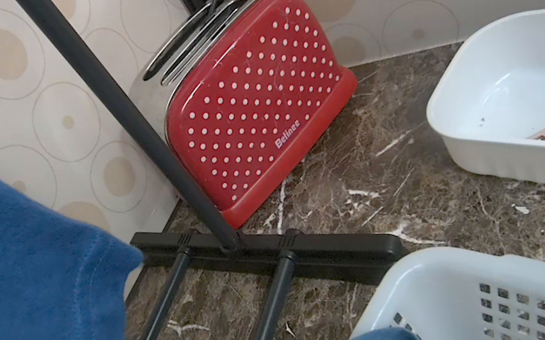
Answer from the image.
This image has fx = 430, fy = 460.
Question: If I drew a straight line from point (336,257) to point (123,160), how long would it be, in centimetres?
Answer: 37.3 centimeters

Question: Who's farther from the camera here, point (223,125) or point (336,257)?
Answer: Point (223,125)

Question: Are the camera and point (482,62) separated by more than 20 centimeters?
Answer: Yes

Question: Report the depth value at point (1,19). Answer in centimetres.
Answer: 50.6 centimeters

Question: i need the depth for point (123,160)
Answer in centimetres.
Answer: 64.9 centimeters

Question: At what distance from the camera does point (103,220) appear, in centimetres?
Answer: 61.5 centimeters

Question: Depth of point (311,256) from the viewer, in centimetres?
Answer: 46.2 centimeters

